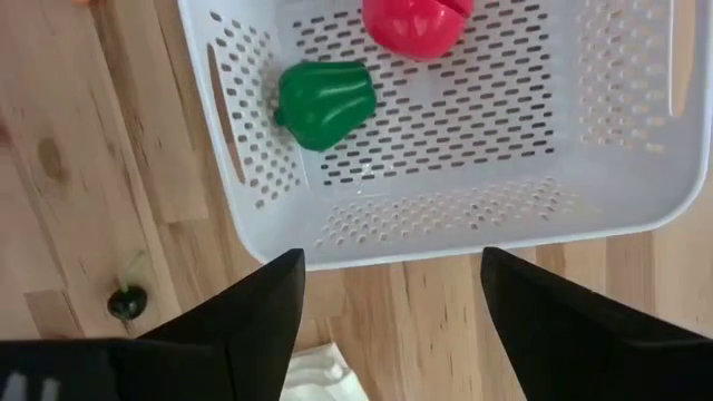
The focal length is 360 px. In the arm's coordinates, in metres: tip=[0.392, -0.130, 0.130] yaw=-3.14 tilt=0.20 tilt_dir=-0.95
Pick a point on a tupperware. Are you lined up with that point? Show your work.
Tupperware: at (447, 212)
Spot straight below the gripper: (403, 190)
Offset right in the image ≈ 0.025 m
Offset up in the image ≈ -0.006 m
Image right, in the arm's axes = (cos(yaw), sin(yaw)) = (cos(-3.14), sin(-3.14)) = (-1.000, -0.002)
Image up, in the arm's axes = (-sin(yaw), cos(yaw)) = (0.002, -1.000)
Move = offset right · image right + offset up · image up = 0.025 · (-1.000, -0.002) + (-0.006) · (0.002, -1.000) = (-0.025, 0.006) m
Target = tip + move = (0.392, -0.130) + (-0.025, 0.006) = (0.367, -0.124) m
Distance to move = √((-0.025)² + 0.006²) = 0.026 m
Lined up (within 0.02 m)? 0.026 ≥ 0.02, so no
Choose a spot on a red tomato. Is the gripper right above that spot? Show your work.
Red tomato: at (414, 26)
Spot straight below the gripper: (403, 190)
Offset right in the image ≈ 0.004 m
Offset up in the image ≈ 0.088 m
Image right, in the arm's axes = (cos(yaw), sin(yaw)) = (cos(-3.14), sin(-3.14)) = (-1.000, -0.002)
Image up, in the arm's axes = (-sin(yaw), cos(yaw)) = (0.002, -1.000)
Move = offset right · image right + offset up · image up = 0.004 · (-1.000, -0.002) + 0.088 · (0.002, -1.000) = (-0.004, -0.088) m
Target = tip + move = (0.392, -0.130) + (-0.004, -0.088) = (0.388, -0.218) m
Distance to move = √((-0.004)² + (-0.088)²) = 0.088 m
Lined up (within 0.02 m)? 0.088 ≥ 0.02, so no
